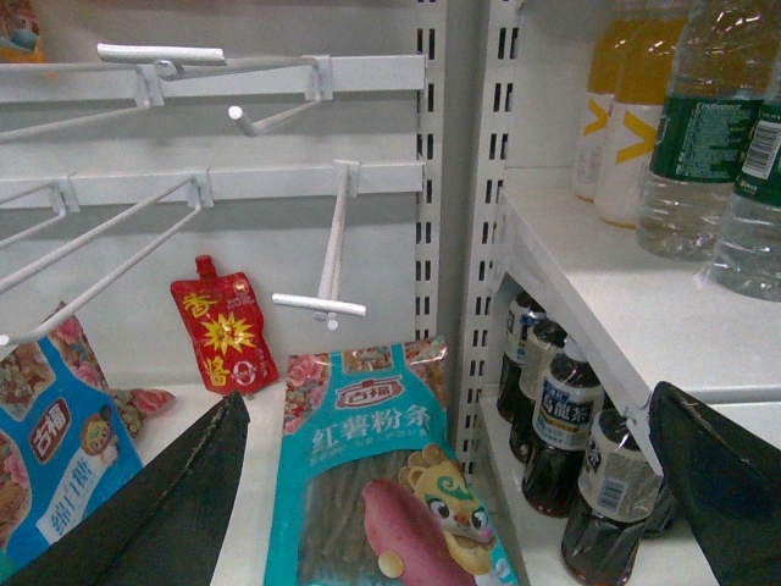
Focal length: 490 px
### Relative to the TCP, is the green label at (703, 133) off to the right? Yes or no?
yes

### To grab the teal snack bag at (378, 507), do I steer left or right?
left

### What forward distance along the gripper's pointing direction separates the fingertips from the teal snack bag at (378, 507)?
19.1 centimeters

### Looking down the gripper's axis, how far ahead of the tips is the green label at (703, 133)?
26.1 centimeters

